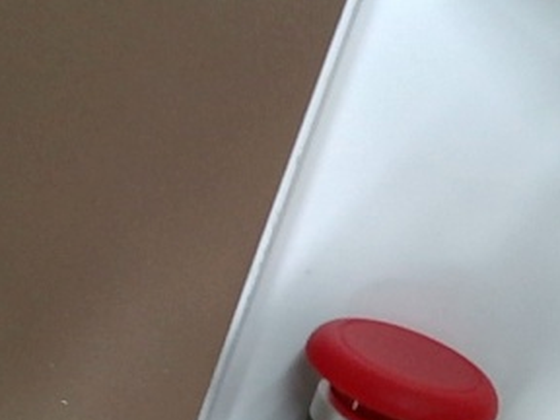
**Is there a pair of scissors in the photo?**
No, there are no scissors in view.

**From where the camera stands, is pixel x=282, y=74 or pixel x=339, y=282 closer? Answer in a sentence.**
Weighing pixel x=282, y=74 against pixel x=339, y=282 for camera distance, the nearer is pixel x=339, y=282.

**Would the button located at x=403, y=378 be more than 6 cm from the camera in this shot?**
Yes.

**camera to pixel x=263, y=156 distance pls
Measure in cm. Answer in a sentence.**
The distance between the lens and pixel x=263, y=156 is 31.0 cm.

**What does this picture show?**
A rounded red knob or push button on a pale, glossy surface, with a plain brown area to the left.

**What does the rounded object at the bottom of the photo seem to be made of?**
Smooth plastic

